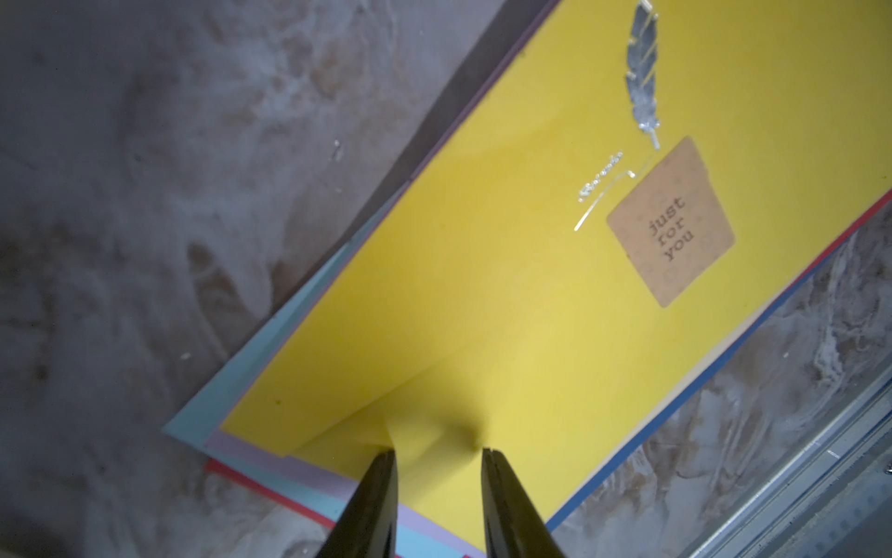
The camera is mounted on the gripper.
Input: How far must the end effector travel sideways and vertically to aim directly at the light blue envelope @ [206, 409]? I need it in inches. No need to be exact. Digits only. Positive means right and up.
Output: [-2, 1]
